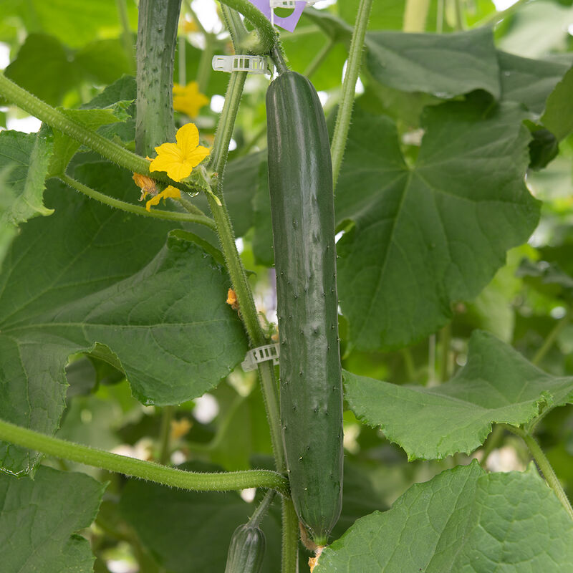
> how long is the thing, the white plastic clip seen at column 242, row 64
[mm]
From one end to the other, the white plastic clip seen at column 242, row 64 is roughly 29 mm.
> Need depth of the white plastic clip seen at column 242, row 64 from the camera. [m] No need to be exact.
Measured from the camera, the white plastic clip seen at column 242, row 64 is 0.50 m away.
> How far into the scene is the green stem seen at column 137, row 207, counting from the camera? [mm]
The estimated depth of the green stem seen at column 137, row 207 from the camera is 539 mm.
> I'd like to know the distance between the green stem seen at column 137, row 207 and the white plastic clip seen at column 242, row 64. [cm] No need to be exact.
The distance of the green stem seen at column 137, row 207 from the white plastic clip seen at column 242, row 64 is about 9 cm.
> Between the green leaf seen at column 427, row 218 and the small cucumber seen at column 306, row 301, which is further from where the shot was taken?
From the camera's viewpoint, the farther of the small cucumber seen at column 306, row 301 and the green leaf seen at column 427, row 218 is the green leaf.
